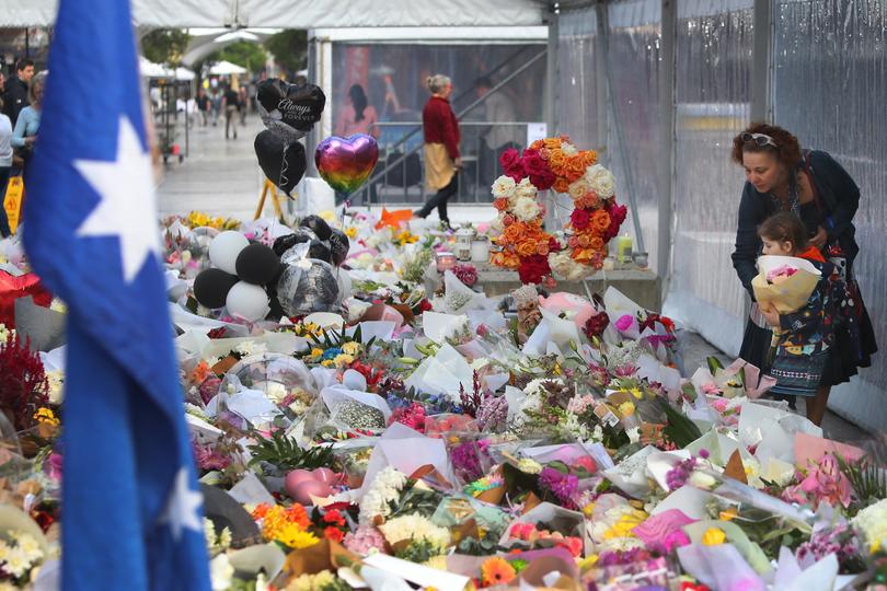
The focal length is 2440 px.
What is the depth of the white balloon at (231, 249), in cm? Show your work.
Endpoints: (235, 230), (219, 269)
Actual size ~ 22.3 cm
Size in the image = sqrt((235 - 219)**2 + (269 - 230)**2) = 42 px
Distance = focal length * actual size / size in the image = 2440 * 22.3 / 42 = 1295.5 cm
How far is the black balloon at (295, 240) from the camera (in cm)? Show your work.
Endpoints: (272, 247), (317, 238)
Actual size ~ 24.7 cm
Size in the image = sqrt((317 - 272)**2 + (247 - 238)**2) = 46 px
Distance = focal length * actual size / size in the image = 2440 * 24.7 / 46 = 1310.2 cm
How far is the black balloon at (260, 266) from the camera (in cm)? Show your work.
Endpoints: (235, 265), (280, 265)
Actual size ~ 23.1 cm
Size in the image = 280 - 235 = 45 px
Distance = focal length * actual size / size in the image = 2440 * 23.1 / 45 = 1252.5 cm
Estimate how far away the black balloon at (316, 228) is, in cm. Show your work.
Endpoints: (303, 218), (331, 235)
Actual size ~ 18.4 cm
Size in the image = sqrt((331 - 303)**2 + (235 - 218)**2) = 33 px
Distance = focal length * actual size / size in the image = 2440 * 18.4 / 33 = 1360.5 cm
